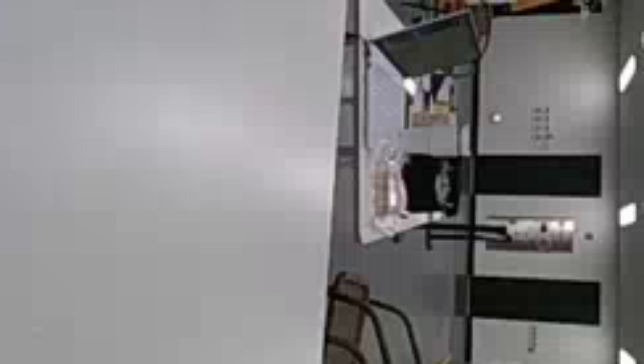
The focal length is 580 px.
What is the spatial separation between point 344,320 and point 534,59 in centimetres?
974.6

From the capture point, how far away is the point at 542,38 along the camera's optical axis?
33.975ft

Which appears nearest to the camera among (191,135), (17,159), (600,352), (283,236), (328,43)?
(17,159)

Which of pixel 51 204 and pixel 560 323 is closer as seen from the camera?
pixel 51 204

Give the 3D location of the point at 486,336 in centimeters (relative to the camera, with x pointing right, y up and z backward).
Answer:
(308.7, -289.0, -1038.4)

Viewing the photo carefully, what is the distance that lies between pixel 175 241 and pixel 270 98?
201mm

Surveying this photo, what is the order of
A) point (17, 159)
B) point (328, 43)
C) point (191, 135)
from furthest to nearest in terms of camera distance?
point (328, 43) > point (191, 135) > point (17, 159)

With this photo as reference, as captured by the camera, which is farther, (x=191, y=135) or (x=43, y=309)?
(x=191, y=135)

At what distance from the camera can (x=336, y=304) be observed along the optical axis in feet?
6.246

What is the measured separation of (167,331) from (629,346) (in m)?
9.590

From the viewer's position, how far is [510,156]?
1047.3 centimetres

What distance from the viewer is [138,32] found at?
1.257 ft

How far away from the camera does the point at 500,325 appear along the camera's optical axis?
1031.6 centimetres

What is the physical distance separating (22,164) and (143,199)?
9.7 cm

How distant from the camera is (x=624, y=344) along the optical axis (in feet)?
28.914

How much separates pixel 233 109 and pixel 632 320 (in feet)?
30.728

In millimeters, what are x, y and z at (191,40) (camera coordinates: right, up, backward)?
(-95, 105, -441)

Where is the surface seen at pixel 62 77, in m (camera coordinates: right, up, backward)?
(-0.138, 0.056, -0.326)

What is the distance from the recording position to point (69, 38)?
33.0cm

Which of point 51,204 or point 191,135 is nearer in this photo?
point 51,204

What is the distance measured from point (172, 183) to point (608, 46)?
11135mm

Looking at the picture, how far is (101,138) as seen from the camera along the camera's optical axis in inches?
13.97

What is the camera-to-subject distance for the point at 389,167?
140.3 cm
